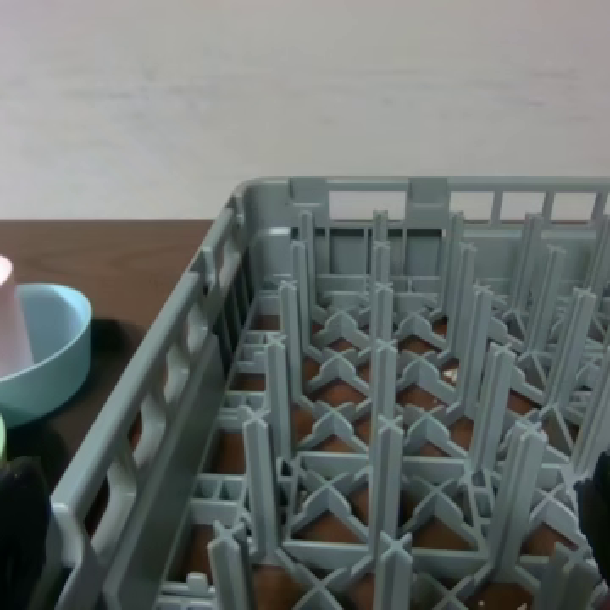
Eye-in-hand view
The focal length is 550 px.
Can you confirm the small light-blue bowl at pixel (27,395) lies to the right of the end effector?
No
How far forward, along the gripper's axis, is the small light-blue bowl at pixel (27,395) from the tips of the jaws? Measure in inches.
8.1 in
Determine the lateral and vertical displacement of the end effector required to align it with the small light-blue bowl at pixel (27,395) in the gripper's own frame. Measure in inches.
Left 6.8 in and down 4.7 in
